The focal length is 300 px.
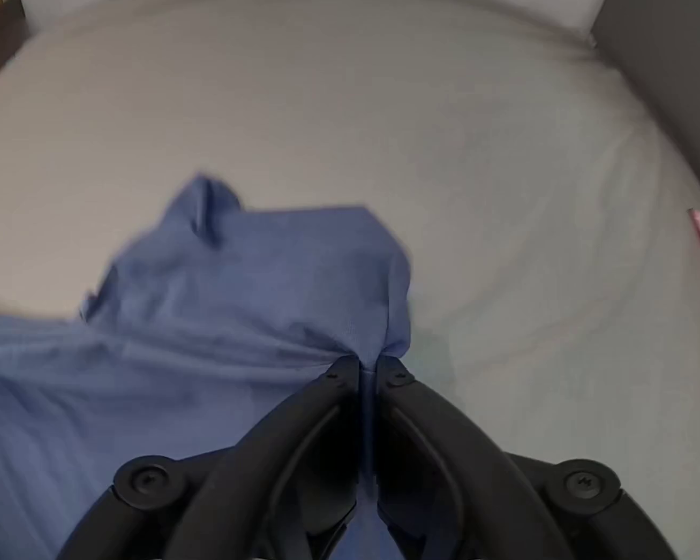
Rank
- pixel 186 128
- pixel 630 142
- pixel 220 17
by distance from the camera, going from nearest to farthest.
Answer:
pixel 186 128 → pixel 630 142 → pixel 220 17

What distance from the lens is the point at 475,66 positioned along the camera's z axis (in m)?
0.335

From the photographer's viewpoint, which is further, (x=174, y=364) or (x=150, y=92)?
(x=150, y=92)

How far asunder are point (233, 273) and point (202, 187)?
77 mm

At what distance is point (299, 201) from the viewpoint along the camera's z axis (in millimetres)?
228

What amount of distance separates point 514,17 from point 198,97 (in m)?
0.757

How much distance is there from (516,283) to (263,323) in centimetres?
18.3

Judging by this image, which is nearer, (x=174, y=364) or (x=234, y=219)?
(x=174, y=364)

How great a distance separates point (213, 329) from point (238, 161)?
15.3 cm

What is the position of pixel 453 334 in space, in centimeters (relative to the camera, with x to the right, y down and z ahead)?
(6.9, 3.8, 19.7)

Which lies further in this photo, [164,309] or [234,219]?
[234,219]

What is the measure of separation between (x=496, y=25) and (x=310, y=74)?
1.584 feet

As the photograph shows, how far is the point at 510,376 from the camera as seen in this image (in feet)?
0.614

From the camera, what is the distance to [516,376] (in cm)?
18.7

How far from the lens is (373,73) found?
1.001 ft

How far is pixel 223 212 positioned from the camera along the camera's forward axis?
0.204 meters

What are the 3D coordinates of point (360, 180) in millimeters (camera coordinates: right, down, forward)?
(8, -81, 239)

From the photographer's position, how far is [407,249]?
8.61 inches

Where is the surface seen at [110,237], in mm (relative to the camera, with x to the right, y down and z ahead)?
(-205, -27, 207)

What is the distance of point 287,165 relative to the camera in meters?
0.242

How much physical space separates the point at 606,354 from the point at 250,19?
65.9 centimetres

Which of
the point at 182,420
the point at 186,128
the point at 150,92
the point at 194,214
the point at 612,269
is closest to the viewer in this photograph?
the point at 182,420

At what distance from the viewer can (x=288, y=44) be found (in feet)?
1.070
